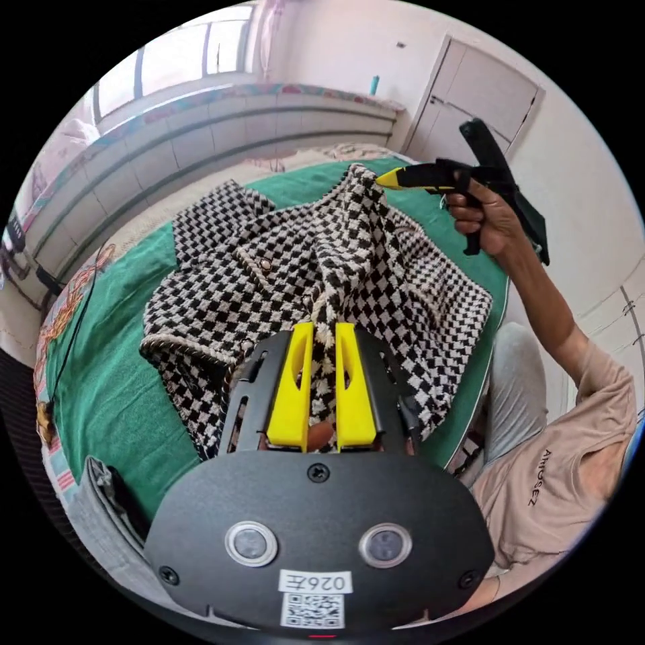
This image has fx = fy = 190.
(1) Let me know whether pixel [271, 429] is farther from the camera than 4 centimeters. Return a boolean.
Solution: True
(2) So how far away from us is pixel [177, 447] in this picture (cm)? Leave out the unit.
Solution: 19.6
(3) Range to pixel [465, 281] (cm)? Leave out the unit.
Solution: 39.9
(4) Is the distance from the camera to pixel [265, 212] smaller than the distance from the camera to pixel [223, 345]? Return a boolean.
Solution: False
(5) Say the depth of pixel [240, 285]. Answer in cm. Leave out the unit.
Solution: 28.3
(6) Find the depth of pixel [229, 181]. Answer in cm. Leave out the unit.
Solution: 33.3
